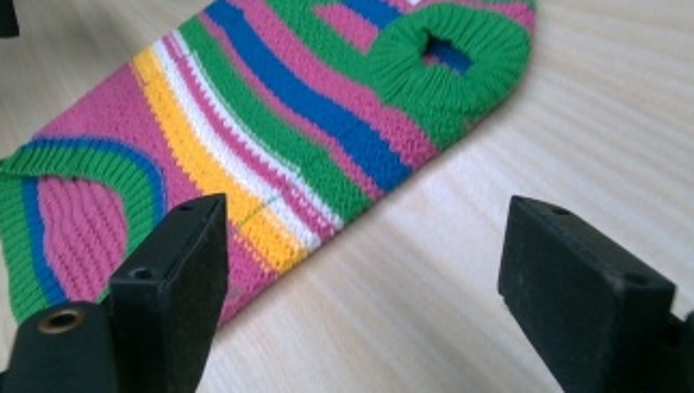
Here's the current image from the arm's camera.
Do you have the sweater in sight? yep
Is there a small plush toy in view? nope
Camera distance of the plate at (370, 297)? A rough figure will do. This photo doesn't show any plate.
